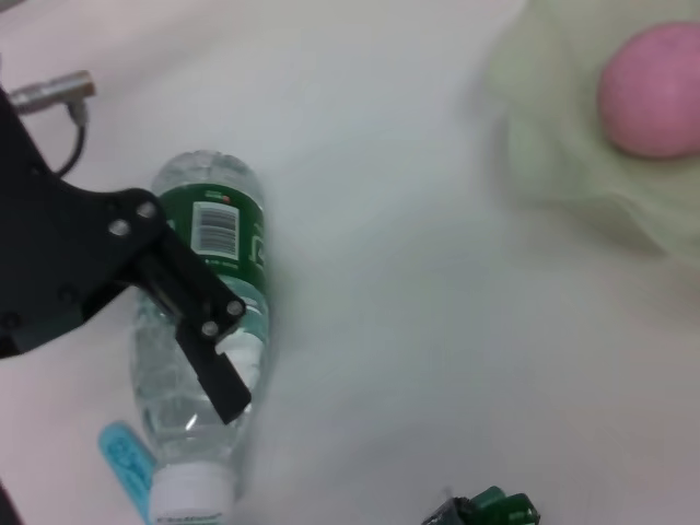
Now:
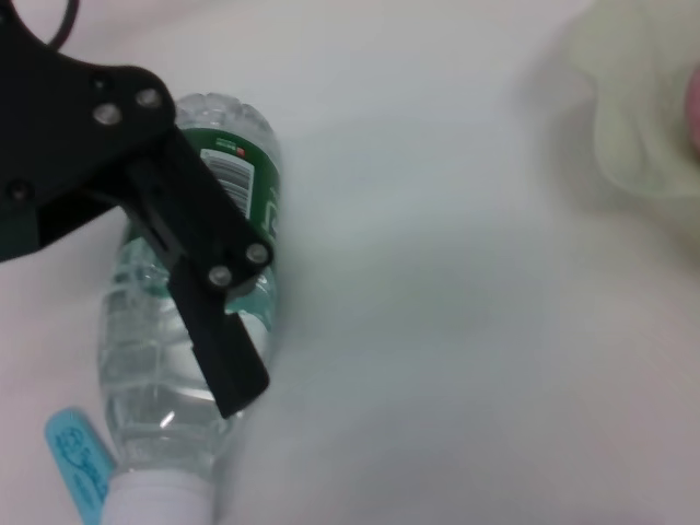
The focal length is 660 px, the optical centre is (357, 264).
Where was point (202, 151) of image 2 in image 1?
[195, 206]
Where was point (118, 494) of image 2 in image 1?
[160, 484]
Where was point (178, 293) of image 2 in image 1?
[181, 336]
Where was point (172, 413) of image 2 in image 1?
[194, 417]
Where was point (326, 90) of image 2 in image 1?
[298, 121]
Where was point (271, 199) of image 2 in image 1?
[256, 233]
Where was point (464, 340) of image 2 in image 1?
[427, 330]
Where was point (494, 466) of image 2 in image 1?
[455, 430]
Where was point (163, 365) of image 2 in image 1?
[182, 382]
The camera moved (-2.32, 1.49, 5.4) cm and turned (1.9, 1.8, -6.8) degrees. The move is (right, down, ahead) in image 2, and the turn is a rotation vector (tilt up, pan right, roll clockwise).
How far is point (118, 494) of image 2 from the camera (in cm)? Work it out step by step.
Same point in image 1: (160, 484)
Lens distortion: small
Without the rotation = (160, 484) rotated by (-1.9, -1.8, 6.8) degrees = (108, 484)
Parallax in x = 108 - 118 = -10 px
Pixels from centre = 108 - 357 = -249 px
Depth = (focal length * move right - pixels from centre * move ahead) / parallax = (660 * (-2.32) - (-249) * 5.4) / (-10) = (-1531.2 - (-1344.6)) / (-10) = -186.6 / (-10) = 18.7 cm
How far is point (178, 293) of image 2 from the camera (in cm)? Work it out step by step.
Same point in image 1: (181, 336)
Lens distortion: small
Without the rotation = (181, 336) rotated by (-1.9, -1.8, 6.8) degrees = (149, 336)
Parallax in y = 336 - 293 = 43 px
Pixels from centre = 336 - 264 = 72 px
Depth = (focal length * move down - pixels from centre * move ahead) / parallax = (660 * 1.49 - 72 * 5.4) / 43 = (983.4 - 388.8) / 43 = 594.6 / 43 = 13.8 cm
